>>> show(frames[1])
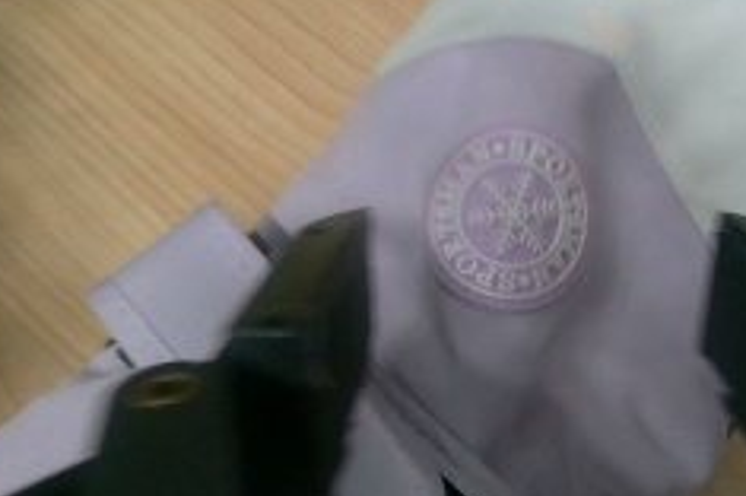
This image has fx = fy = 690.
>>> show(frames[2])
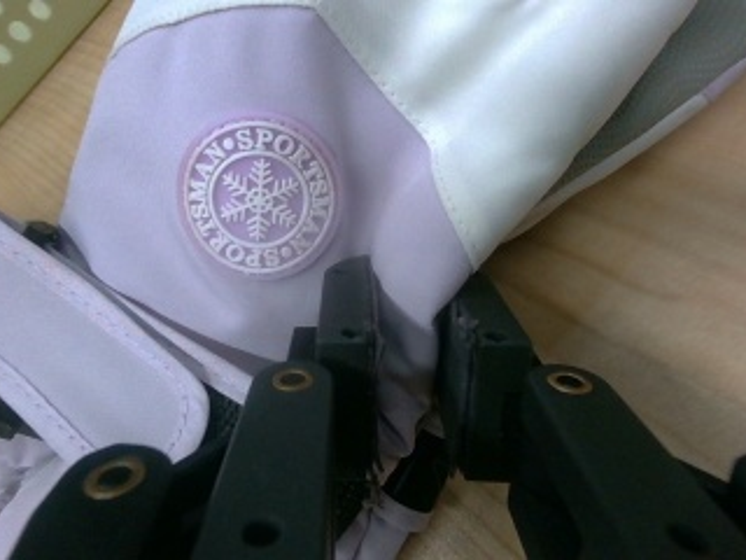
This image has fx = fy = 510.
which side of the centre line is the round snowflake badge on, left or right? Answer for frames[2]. Left
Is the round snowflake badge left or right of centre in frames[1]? Right
